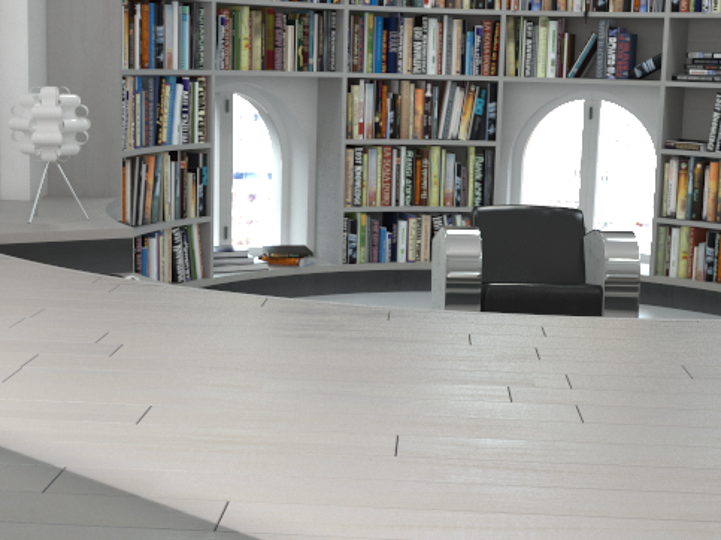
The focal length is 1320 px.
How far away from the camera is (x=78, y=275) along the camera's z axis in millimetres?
3966

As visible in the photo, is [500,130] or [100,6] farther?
[500,130]

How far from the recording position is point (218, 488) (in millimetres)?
2039

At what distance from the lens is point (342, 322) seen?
3.35m

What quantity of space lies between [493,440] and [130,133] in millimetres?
4290

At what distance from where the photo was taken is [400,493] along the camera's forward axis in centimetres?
204

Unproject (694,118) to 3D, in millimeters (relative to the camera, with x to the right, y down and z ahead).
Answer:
(1938, -878, 7663)

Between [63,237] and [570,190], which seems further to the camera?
[570,190]

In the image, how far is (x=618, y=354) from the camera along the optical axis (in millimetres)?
3069

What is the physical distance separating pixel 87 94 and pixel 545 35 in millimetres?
2884

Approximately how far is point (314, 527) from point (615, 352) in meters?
1.38

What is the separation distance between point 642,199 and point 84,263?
1115 inches

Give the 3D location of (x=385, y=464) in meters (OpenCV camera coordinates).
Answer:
(0.04, 0.32, 2.18)

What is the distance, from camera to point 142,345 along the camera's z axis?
9.94 feet

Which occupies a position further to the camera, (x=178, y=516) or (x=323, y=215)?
(x=323, y=215)

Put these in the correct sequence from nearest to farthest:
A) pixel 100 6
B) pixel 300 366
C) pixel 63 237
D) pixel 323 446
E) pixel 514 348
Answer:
1. pixel 323 446
2. pixel 300 366
3. pixel 514 348
4. pixel 63 237
5. pixel 100 6

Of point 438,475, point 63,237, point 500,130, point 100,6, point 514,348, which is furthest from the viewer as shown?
point 500,130

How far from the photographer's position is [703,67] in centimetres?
733

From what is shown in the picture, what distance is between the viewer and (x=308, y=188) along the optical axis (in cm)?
791

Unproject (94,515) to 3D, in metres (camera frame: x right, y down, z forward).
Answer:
(-0.38, 0.35, 1.91)

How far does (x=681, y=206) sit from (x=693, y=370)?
4700 millimetres

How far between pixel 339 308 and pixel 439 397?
0.96 m

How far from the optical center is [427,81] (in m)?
7.72
